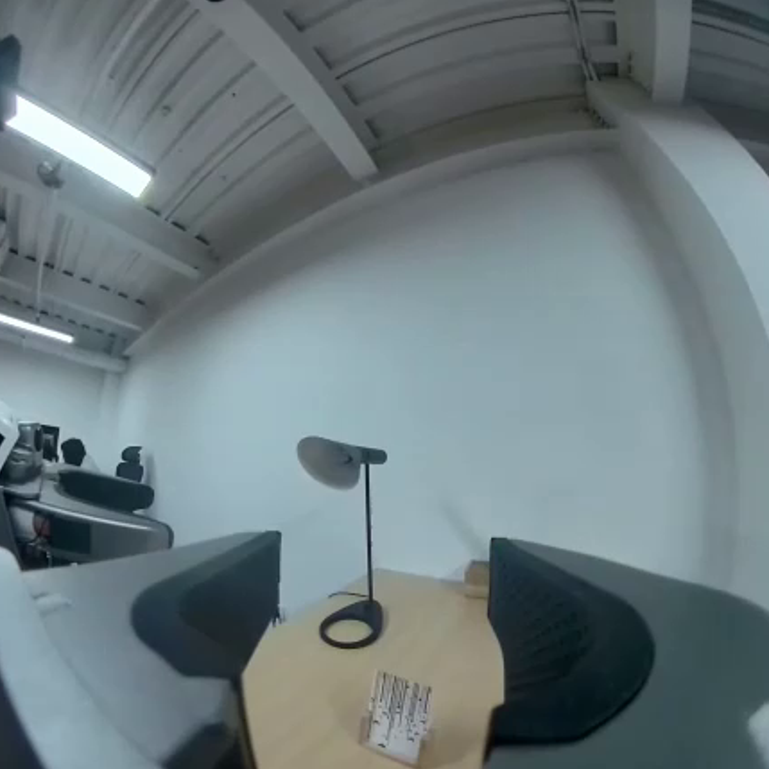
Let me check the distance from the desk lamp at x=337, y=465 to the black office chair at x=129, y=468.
306.3 cm
